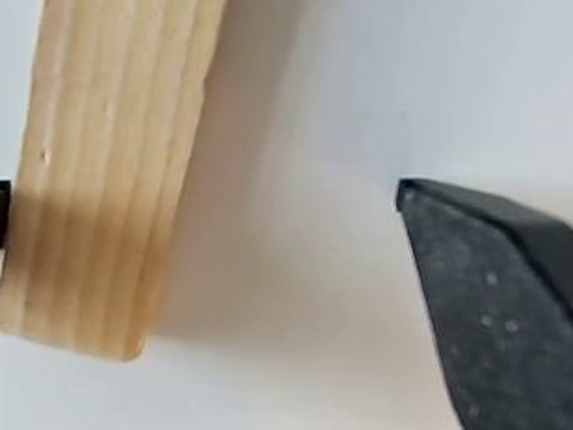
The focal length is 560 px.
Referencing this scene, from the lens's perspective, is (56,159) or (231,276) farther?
(231,276)

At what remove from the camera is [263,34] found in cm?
9.4

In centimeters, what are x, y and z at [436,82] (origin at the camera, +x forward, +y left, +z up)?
(9.7, -2.5, 2.2)

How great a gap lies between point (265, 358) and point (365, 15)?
6.7cm

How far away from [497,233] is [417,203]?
2.2 cm

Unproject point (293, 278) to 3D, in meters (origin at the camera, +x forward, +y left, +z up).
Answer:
(0.108, -0.001, -0.012)

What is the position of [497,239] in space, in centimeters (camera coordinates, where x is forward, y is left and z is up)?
(7.4, -2.6, -0.3)

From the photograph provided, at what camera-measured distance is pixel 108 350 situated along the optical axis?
0.099 m

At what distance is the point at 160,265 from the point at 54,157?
2.5cm

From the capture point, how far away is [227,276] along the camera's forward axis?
10.8 cm

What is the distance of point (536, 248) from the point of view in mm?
70

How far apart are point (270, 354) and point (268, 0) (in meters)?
0.066

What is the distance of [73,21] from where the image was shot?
8.1 cm

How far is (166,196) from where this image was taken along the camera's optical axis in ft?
0.299

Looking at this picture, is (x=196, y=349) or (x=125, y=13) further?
(x=196, y=349)

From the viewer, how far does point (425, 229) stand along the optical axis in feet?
0.298

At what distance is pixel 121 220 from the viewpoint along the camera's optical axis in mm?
92

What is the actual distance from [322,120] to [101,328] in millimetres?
53

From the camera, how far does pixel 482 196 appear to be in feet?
0.286

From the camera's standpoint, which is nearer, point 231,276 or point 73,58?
point 73,58

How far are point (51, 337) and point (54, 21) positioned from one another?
2.14 inches
